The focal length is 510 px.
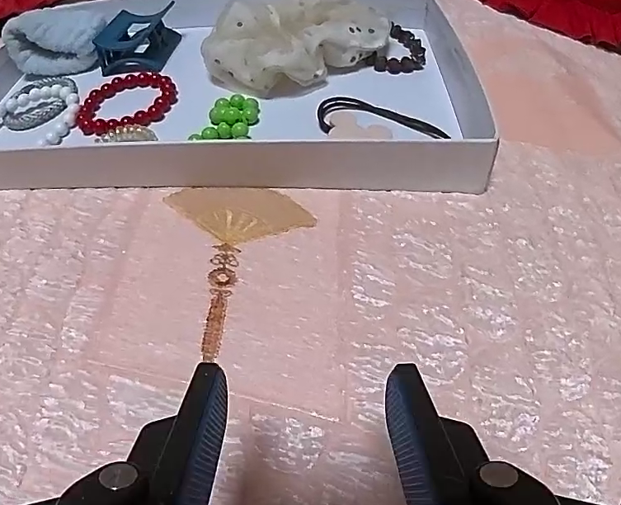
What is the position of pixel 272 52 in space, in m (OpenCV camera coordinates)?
(-0.023, -0.123, 0.297)

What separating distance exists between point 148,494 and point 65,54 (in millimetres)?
362

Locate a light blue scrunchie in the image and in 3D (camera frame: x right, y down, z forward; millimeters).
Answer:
[45, 43], at (-200, -159, 325)

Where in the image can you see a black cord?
(403,120)

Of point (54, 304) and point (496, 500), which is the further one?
point (54, 304)

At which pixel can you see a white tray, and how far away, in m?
(202, 167), 0.246 m

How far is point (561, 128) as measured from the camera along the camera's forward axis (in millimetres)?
286

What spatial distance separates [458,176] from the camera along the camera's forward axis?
245 mm

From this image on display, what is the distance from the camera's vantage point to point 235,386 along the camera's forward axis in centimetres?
18.1

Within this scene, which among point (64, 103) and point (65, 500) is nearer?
point (65, 500)

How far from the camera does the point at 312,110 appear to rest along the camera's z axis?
0.297 metres

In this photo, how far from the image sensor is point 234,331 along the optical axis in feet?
0.646

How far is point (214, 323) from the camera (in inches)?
7.83

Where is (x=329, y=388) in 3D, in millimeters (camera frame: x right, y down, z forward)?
(7, 49, 180)

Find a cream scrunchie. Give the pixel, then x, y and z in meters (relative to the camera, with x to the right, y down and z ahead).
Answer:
(294, 40), at (-0.010, -0.135, 0.304)

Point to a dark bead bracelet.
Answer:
[411, 45]

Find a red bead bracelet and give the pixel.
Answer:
(126, 99)

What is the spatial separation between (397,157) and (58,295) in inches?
6.70

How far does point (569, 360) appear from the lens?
185mm

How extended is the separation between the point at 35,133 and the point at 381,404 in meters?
0.269

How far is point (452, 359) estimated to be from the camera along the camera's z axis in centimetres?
18.8

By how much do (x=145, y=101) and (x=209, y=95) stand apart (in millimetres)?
42

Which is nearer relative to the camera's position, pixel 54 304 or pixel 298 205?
pixel 54 304
